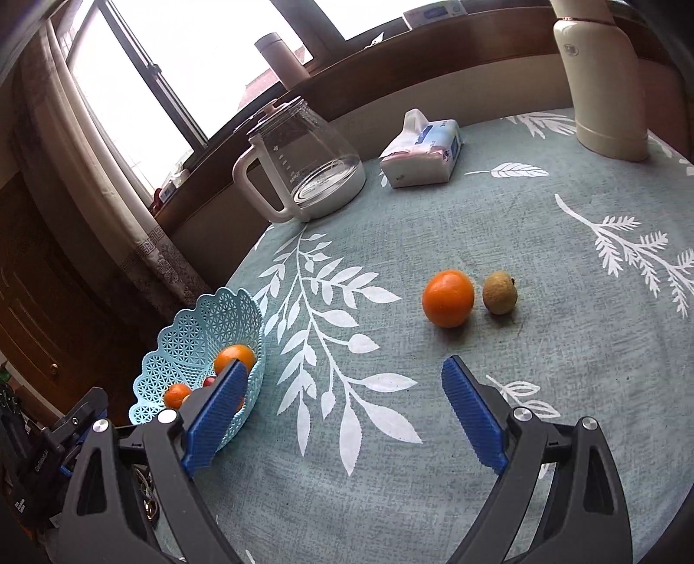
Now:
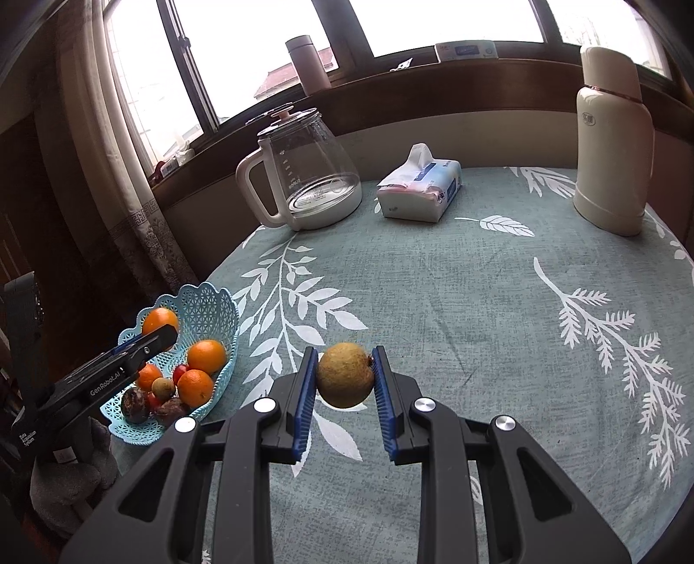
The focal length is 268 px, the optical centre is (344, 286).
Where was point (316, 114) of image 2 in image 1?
[302, 101]
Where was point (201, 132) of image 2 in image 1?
[191, 152]
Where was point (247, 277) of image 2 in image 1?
[264, 276]
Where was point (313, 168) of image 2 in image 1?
[311, 157]
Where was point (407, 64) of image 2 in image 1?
[379, 39]
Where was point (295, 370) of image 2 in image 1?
[331, 358]
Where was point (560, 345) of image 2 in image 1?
[604, 276]
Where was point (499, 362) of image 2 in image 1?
[548, 304]
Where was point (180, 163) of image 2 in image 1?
[177, 185]
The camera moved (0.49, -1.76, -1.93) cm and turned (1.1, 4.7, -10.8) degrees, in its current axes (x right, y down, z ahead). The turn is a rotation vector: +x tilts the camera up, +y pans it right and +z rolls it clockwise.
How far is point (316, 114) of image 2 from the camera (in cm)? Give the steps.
In image 1: (302, 101)
Lens distortion: too large to triangulate
Estimated depth ≈ 36.0 cm
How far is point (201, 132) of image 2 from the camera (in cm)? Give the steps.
In image 1: (191, 152)
Lens distortion: too large to triangulate
Estimated depth ≈ 74.4 cm
